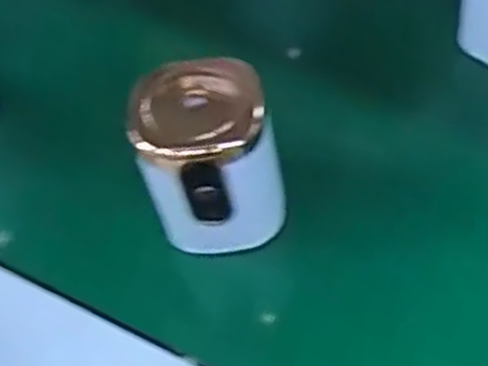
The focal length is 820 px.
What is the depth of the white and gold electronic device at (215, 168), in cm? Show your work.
Endpoints: (208, 57), (208, 255)
Real size: about 8.6 cm
Size in pixels = 255 - 57 = 198 px
Distance from the camera = focal length * real size / size in pixels = 820 * 8.6 / 198 = 35.6 cm
